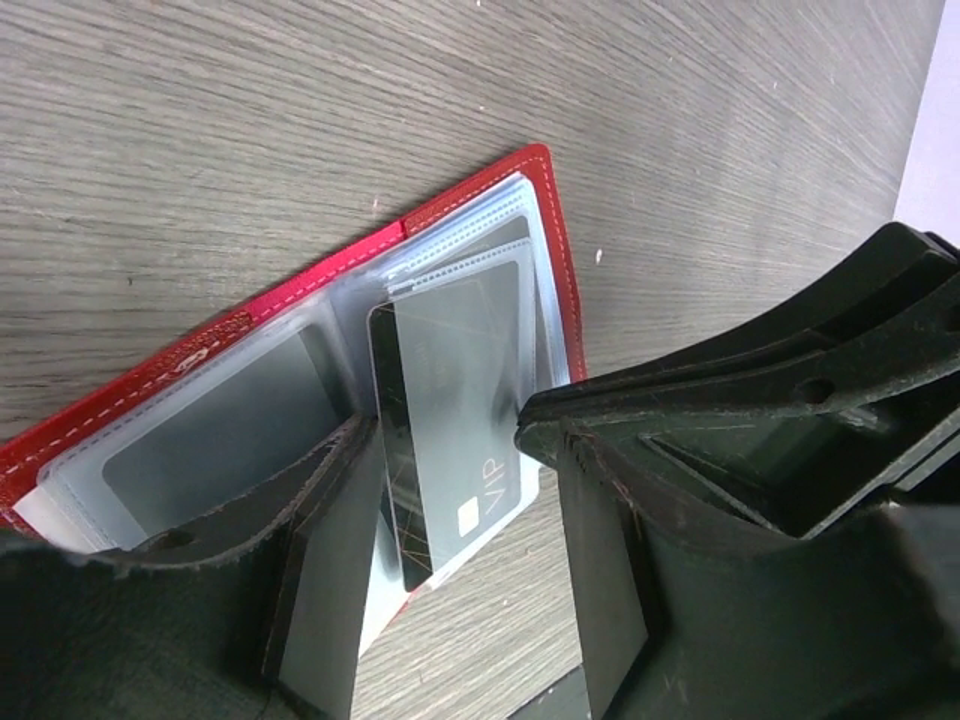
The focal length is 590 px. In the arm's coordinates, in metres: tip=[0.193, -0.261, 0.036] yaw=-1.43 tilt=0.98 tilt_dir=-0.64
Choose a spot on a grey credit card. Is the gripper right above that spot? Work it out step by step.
Grey credit card: pixel (444, 344)
Where the gripper would land: (428, 421)
Offset right in the image ≈ 0.006 m
Offset up in the image ≈ 0.020 m
Image right, in the arm's axes = (cos(yaw), sin(yaw)) = (cos(-1.43), sin(-1.43)) = (0.140, -0.990)
Image up, in the arm's axes = (-sin(yaw), cos(yaw)) = (0.990, 0.140)
Move = offset right × image right + offset up × image up = 0.006 × (0.140, -0.990) + 0.020 × (0.990, 0.140) = (0.021, -0.003) m
Target = tip + move = (0.193, -0.261) + (0.021, -0.003) = (0.214, -0.264) m
Length of the move = √(0.021² + (-0.003)²) = 0.021 m
Lined up (within 0.02 m)? 0.021 ≥ 0.02, so no
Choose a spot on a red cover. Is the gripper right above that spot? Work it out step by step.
Red cover: pixel (75, 423)
Where the gripper would land: (428, 421)
Offset right in the image ≈ -0.077 m
Offset up in the image ≈ 0.017 m
Image right, in the arm's axes = (cos(yaw), sin(yaw)) = (cos(-1.43), sin(-1.43)) = (0.140, -0.990)
Image up, in the arm's axes = (-sin(yaw), cos(yaw)) = (0.990, 0.140)
Move = offset right × image right + offset up × image up = -0.077 × (0.140, -0.990) + 0.017 × (0.990, 0.140) = (0.006, 0.079) m
Target = tip + move = (0.193, -0.261) + (0.006, 0.079) = (0.199, -0.182) m
Length of the move = √(0.006² + 0.079²) = 0.079 m
Lined up (within 0.02 m)? 0.079 ≥ 0.02, so no
